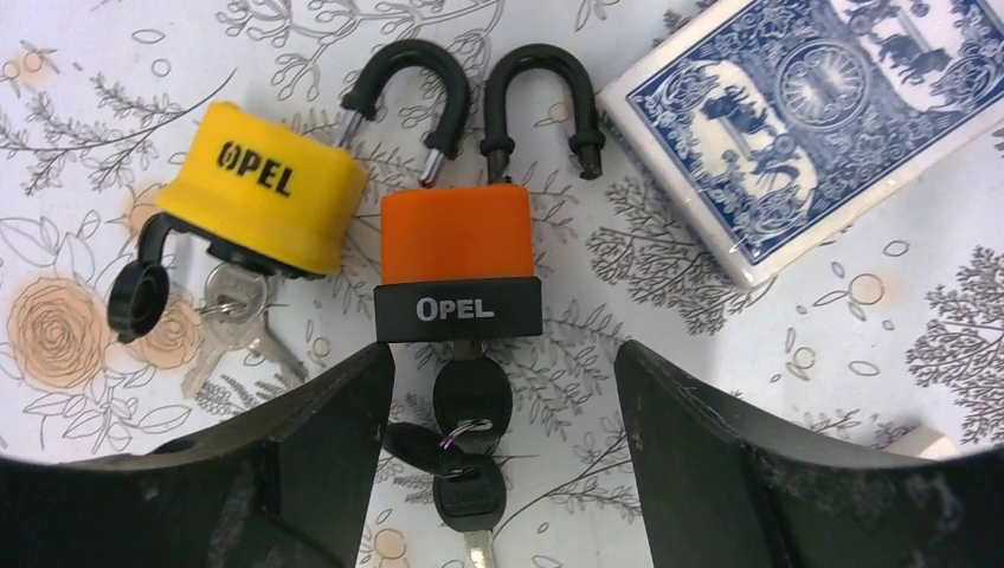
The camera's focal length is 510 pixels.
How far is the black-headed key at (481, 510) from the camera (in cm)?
16.2
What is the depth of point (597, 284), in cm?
15.3
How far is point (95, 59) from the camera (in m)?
0.17
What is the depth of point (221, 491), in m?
0.06
